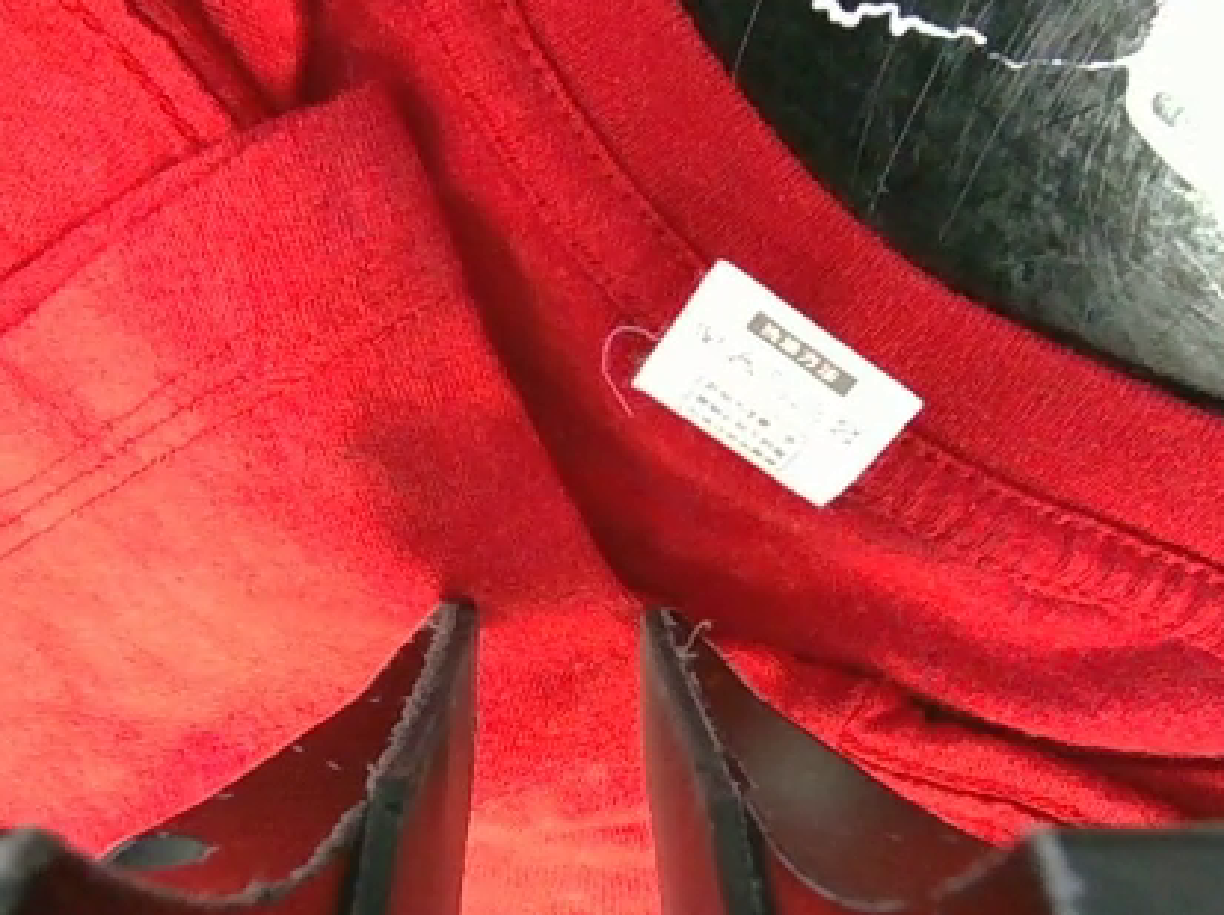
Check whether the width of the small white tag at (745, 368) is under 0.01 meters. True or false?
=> false
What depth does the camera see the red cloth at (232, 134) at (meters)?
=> It's 0.126 meters away.
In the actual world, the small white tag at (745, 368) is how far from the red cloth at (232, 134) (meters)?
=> Looks like 0.061 meters.
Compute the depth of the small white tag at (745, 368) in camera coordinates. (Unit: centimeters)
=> It's roughly 12.2 centimeters from the lens.
